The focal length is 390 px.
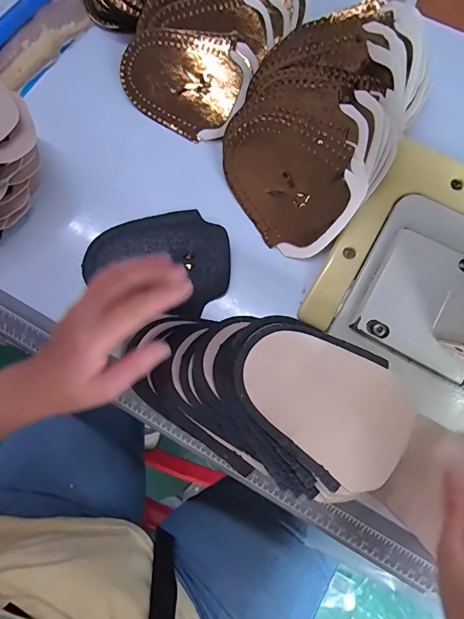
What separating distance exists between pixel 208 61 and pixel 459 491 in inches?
16.79

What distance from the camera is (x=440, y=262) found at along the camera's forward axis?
329mm

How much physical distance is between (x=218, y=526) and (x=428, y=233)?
405mm

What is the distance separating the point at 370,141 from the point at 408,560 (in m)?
0.340

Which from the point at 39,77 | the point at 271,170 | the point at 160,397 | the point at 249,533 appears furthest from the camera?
the point at 249,533

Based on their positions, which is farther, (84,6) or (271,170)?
(84,6)

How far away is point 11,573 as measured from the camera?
12.56 inches

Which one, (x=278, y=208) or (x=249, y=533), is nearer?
(x=278, y=208)

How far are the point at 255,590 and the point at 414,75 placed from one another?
1.716 ft

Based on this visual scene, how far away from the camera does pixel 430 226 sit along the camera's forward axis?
1.115ft

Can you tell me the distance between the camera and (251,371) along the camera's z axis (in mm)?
279

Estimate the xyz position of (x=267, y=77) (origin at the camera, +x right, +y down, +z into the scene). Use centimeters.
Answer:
(3.2, -21.3, 35.5)

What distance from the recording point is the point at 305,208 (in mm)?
348

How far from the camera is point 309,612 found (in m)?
0.425

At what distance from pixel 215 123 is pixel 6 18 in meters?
0.256

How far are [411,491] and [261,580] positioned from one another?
20.8cm

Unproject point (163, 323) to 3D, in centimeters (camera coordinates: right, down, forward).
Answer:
(-5.9, 1.2, 33.5)

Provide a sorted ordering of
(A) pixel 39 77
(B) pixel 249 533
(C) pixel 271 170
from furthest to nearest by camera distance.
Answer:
(B) pixel 249 533
(A) pixel 39 77
(C) pixel 271 170

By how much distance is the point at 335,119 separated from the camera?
32.9 cm

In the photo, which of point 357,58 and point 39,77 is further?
point 39,77

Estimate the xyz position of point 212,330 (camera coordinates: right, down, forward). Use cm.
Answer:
(-1.6, 1.7, 31.2)

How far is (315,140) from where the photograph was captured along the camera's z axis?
33.4cm

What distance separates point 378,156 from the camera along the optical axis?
1.086 ft
